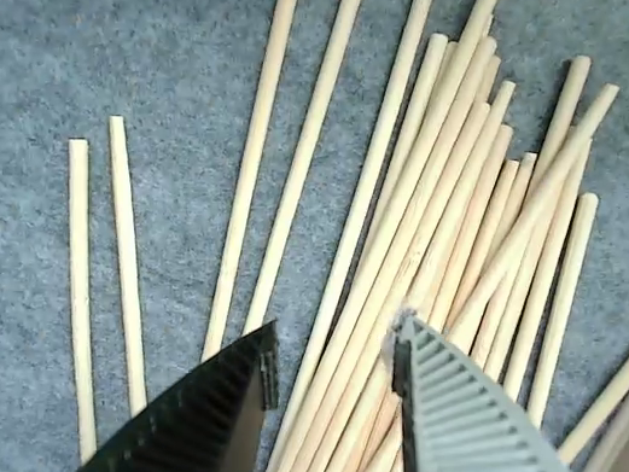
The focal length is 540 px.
<question>How much distance separates the camera from point (514, 149) in centimetres? A rough figure will do.</question>
<answer>18 cm.</answer>
<question>For this image, determine the depth of point (116, 256). (in centimetres) A rough figure will do.</question>
<answer>18 cm.</answer>
<question>Where along the depth axis is point (314, 236), counting from the camera in centimetres? A rough figure will do.</question>
<answer>18 cm.</answer>
<question>Depth to point (127, 216), please. (in centimetres) A rough figure will do.</question>
<answer>18 cm.</answer>
<question>What's the length of the vector from point (117, 222) to point (584, 38) in centimetres? A rough figure will do.</question>
<answer>16 cm.</answer>
<question>the depth at point (117, 222) in centimetres? A rough figure will do.</question>
<answer>18 cm.</answer>
<question>I want to know how far point (584, 38) is from the camera. (in centimetres) A rough figure will do.</question>
<answer>17 cm.</answer>
